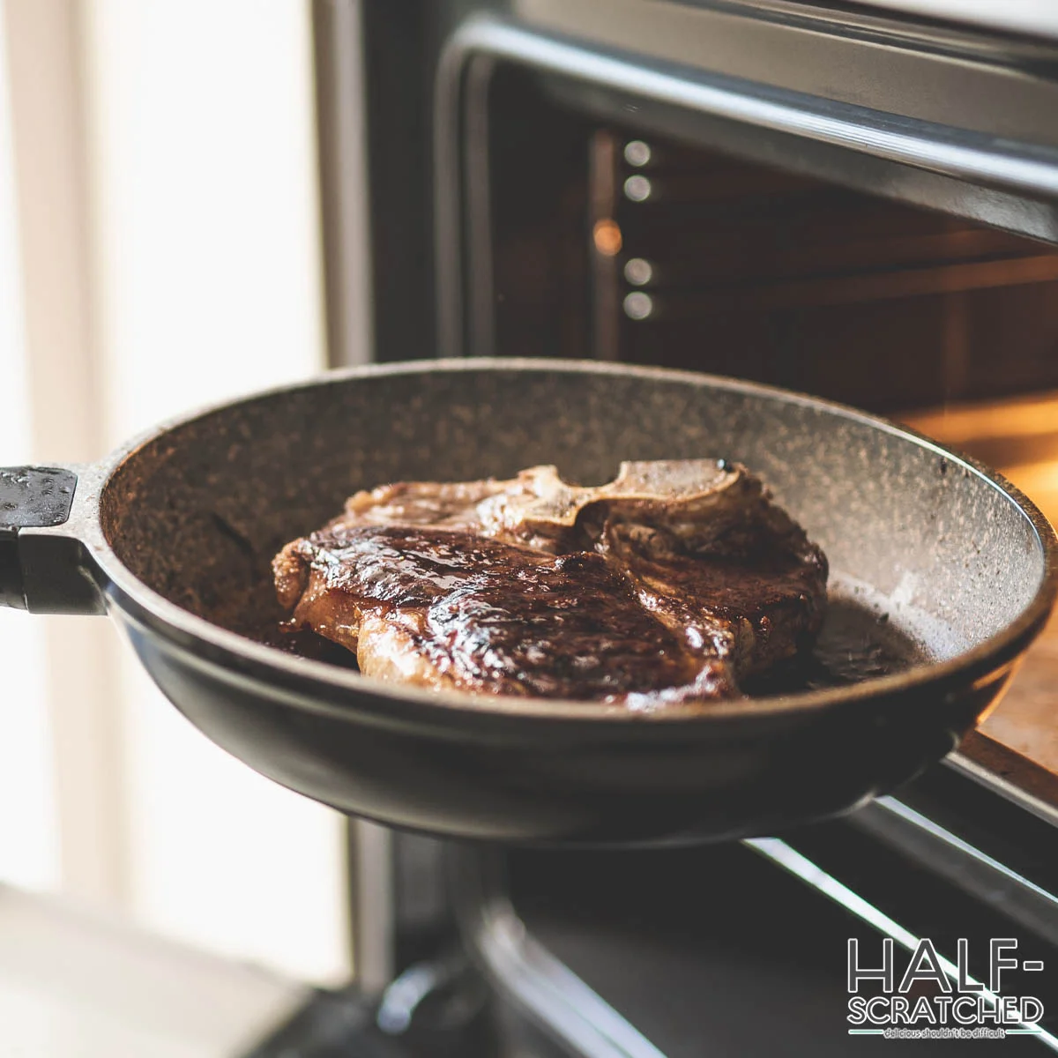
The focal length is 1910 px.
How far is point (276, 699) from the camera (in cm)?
46.6
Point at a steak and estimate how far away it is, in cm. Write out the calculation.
Location: (565, 583)
Edges: (277, 583), (823, 583)
Span in the image = 823 - 277 = 546 px
Physical span ~ 16.0 cm
Depth = focal length * physical span / span in the image = 1910 * 16.0 / 546 = 56.0 cm
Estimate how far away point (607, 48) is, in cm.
69.0
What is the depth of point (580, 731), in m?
0.45
